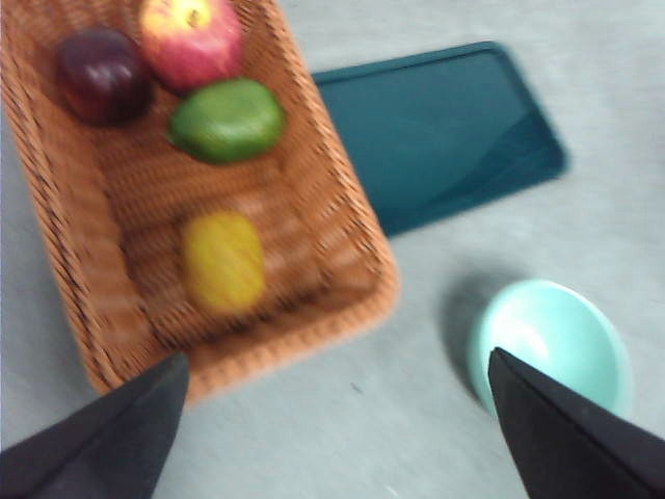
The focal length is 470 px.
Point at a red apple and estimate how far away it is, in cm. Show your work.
Position in the image: (192, 41)
Edge pixels: (144, 46), (241, 46)
Span in the image = 241 - 144 = 97 px
True span ≈ 6.5 cm
Depth = focal length · true span / span in the image = 470 · 6.5 / 97 = 31.5 cm
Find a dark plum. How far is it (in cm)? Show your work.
Position in the image: (101, 74)
Edge pixels: (64, 95), (143, 57)
Span in the image = √((143 - 64)² + (95 - 57)²) = 88 px
True span ≈ 5.6 cm
Depth = focal length · true span / span in the image = 470 · 5.6 / 88 = 29.9 cm
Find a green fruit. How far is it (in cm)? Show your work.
Position in the image: (228, 121)
Edge pixels: (169, 137), (282, 109)
Span in the image = √((282 - 169)² + (137 - 109)²) = 116 px
True span ≈ 8.3 cm
Depth = focal length · true span / span in the image = 470 · 8.3 / 116 = 33.6 cm
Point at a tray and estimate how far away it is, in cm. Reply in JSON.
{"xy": [441, 130], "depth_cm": 45.0}
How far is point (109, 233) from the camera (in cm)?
32.2
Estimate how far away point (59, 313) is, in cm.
31.5
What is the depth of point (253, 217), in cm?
36.3
